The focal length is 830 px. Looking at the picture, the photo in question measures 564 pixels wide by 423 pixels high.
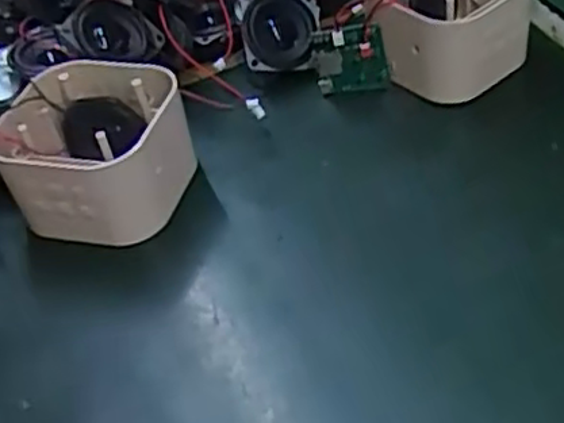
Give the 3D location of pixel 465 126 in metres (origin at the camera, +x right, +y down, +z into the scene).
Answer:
(0.112, -0.052, 0.495)

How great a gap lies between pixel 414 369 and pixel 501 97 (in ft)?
0.705

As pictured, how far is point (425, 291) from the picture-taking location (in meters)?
0.396

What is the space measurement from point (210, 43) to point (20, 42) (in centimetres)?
12.1

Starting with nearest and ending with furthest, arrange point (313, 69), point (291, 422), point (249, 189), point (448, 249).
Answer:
point (291, 422) < point (448, 249) < point (249, 189) < point (313, 69)

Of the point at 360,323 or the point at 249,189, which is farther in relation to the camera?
the point at 249,189

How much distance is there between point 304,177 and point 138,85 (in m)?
0.106

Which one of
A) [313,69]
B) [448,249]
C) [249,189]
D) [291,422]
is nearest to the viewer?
[291,422]

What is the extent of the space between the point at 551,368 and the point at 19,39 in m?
0.389

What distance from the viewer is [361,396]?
365 mm

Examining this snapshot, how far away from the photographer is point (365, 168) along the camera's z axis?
477mm

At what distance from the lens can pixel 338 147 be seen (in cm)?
49.6

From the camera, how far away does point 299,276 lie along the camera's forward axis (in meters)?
0.423

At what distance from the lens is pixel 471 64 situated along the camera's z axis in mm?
486

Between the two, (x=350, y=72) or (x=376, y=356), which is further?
(x=350, y=72)

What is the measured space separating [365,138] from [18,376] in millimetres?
230

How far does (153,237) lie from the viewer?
0.467 meters

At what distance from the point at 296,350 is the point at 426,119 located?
18.3 cm

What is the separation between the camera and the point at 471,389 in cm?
35.9

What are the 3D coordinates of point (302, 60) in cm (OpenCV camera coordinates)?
(1.3, -9.9, 53.7)

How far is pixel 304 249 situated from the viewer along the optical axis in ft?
1.440

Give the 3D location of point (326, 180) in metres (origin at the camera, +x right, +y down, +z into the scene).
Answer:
(0.026, -0.018, 0.479)

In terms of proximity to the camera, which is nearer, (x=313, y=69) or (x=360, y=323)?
(x=360, y=323)
